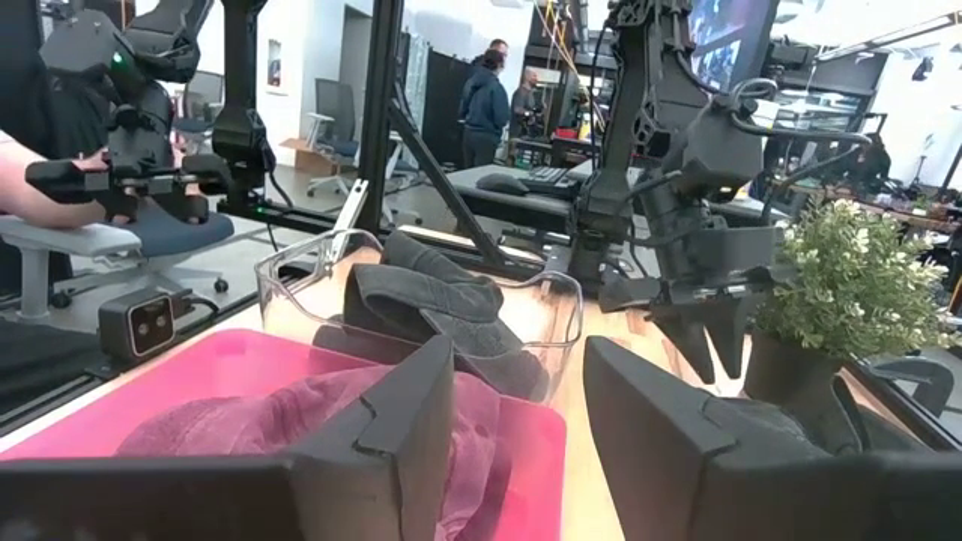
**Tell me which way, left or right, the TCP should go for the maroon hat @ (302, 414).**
I'm going with left.

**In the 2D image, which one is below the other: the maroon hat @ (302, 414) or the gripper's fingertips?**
In the 2D image, the maroon hat @ (302, 414) is below the gripper's fingertips.

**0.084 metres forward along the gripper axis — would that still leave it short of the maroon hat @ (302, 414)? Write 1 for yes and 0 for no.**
1

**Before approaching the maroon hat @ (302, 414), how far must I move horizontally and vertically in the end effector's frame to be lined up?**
Go 0.109 metres left and 0.117 metres down.

